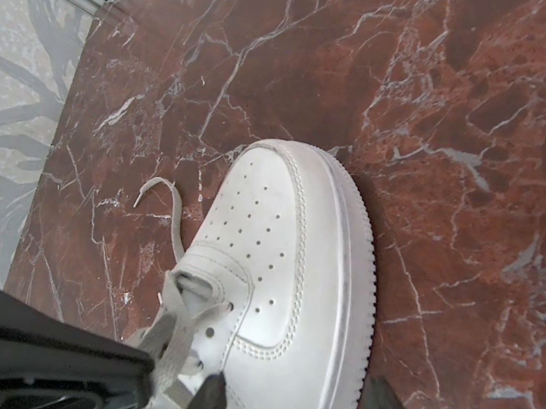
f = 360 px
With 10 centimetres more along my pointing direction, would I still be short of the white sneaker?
No.

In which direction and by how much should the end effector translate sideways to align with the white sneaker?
Left by 0.9 centimetres.

